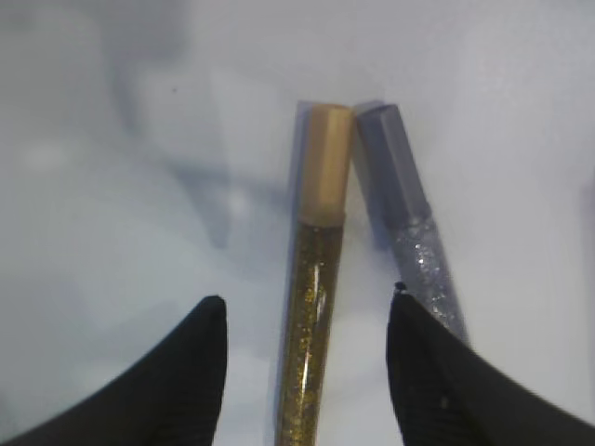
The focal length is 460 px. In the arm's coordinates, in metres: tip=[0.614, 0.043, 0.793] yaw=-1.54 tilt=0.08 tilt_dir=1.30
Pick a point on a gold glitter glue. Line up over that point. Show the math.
Gold glitter glue: at (316, 278)
Where the gripper would land: (310, 298)
Gap right in the picture ≈ 0.002 m
Gap up in the picture ≈ 0.007 m
Picture right, in the arm's axes = (cos(yaw), sin(yaw)) = (cos(-1.54), sin(-1.54)) = (0.031, -1.000)
Picture up, in the arm's axes = (-sin(yaw), cos(yaw)) = (1.000, 0.031)
Move = gap right * picture right + gap up * picture up = 0.002 * (0.031, -1.000) + 0.007 * (1.000, 0.031) = (0.007, -0.002) m
Goal = tip + move = (0.614, 0.043) + (0.007, -0.002) = (0.621, 0.041) m
Length of the move = sqrt(0.007^2 + (-0.002)^2) = 0.007 m
Lined up before moving (within 0.02 m)? 0.007 < 0.02, so yes
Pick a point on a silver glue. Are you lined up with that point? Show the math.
Silver glue: at (401, 200)
Where the gripper would land: (310, 298)
Gap right in the picture ≈ 0.025 m
Gap up in the picture ≈ 0.030 m
Picture right, in the arm's axes = (cos(yaw), sin(yaw)) = (cos(-1.54), sin(-1.54)) = (0.031, -1.000)
Picture up, in the arm's axes = (-sin(yaw), cos(yaw)) = (1.000, 0.031)
Move = gap right * picture right + gap up * picture up = 0.025 * (0.031, -1.000) + 0.030 * (1.000, 0.031) = (0.031, -0.024) m
Goal = tip + move = (0.614, 0.043) + (0.031, -0.024) = (0.645, 0.019) m
Length of the move = sqrt(0.031^2 + (-0.024)^2) = 0.039 m
Lined up (within 0.02 m)? 0.039 >= 0.02, so no
